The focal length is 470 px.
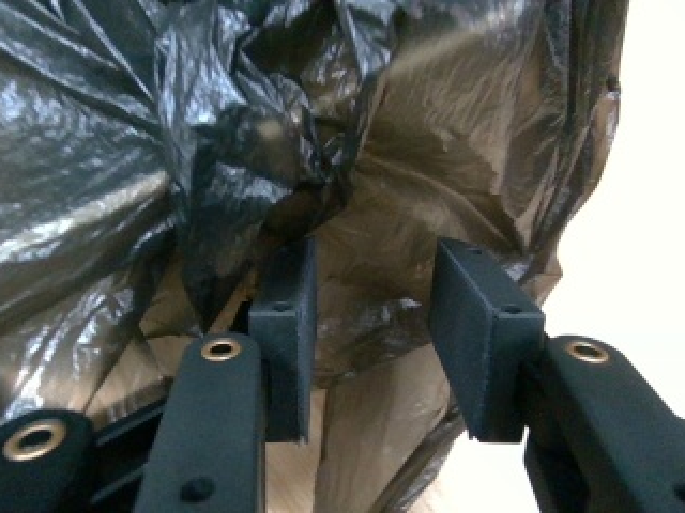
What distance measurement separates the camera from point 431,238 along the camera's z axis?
11.0 centimetres

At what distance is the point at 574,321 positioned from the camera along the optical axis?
208 millimetres

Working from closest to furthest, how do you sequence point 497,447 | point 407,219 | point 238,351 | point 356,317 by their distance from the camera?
point 238,351
point 407,219
point 356,317
point 497,447

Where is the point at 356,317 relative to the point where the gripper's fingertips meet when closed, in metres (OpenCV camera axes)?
(-0.002, 0.010, 0.011)

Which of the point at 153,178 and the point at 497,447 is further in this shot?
the point at 497,447

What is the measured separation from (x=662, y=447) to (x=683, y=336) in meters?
0.20

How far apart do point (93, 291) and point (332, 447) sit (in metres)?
0.10

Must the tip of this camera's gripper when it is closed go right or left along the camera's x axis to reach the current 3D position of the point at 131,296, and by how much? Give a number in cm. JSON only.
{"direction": "left", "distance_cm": 4.7}

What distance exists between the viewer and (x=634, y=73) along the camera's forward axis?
271 mm

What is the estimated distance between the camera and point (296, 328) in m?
0.07

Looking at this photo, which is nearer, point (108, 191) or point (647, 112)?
point (108, 191)

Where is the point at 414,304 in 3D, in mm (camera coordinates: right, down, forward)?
(20, 13, 130)

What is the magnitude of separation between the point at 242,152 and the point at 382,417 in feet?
0.36

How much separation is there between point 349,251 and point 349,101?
4.0 centimetres

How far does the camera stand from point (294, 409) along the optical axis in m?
0.08

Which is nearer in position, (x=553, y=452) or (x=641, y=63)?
(x=553, y=452)

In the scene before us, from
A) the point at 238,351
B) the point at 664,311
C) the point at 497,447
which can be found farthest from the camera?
the point at 664,311

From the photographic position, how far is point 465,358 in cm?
8.5

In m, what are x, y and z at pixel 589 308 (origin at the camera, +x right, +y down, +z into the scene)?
(0.110, 0.023, 0.211)

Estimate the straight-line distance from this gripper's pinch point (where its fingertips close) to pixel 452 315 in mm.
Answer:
27

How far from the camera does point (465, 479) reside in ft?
0.58

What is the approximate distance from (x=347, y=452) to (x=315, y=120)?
0.394 ft

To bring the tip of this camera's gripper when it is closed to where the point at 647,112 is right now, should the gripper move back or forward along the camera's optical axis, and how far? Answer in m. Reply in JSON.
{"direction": "forward", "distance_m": 0.148}

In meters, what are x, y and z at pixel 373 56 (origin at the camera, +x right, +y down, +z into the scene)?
(0.005, -0.032, 0.074)

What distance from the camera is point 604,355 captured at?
70 mm

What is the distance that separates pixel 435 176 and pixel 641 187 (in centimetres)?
18.1

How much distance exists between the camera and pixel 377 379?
0.15 metres
